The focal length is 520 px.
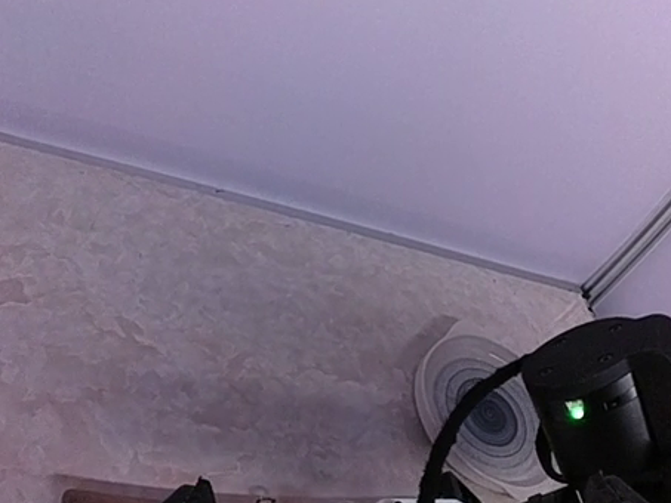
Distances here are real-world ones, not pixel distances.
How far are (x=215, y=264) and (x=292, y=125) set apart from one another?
0.18 metres

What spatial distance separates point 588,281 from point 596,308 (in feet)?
0.18

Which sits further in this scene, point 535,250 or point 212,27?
point 535,250

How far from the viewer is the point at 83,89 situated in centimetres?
51.3

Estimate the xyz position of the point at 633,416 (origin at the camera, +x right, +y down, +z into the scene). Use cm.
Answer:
(11.5, 6.5, 17.4)

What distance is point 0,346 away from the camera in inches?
13.88

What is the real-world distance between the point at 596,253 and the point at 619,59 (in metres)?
0.36

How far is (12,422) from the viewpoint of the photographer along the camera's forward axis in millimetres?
318

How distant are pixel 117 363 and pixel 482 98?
47.7 centimetres

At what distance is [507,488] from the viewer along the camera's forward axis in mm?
435

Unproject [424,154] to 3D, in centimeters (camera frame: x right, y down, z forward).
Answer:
(10.8, -12.0, 63.0)

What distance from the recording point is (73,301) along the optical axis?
41.3 centimetres

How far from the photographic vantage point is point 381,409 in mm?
475

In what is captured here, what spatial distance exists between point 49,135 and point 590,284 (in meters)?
0.86

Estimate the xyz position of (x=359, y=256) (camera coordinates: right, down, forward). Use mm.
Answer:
(28, 6, 621)

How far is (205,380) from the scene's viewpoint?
0.42 metres

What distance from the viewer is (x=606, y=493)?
7.9 cm

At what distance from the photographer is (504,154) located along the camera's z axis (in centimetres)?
64.0

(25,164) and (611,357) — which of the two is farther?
(25,164)

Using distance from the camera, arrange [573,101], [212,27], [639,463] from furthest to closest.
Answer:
[573,101] > [212,27] > [639,463]

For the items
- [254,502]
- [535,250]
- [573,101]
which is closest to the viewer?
[254,502]

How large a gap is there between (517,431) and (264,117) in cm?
44.0

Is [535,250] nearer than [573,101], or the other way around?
[573,101]
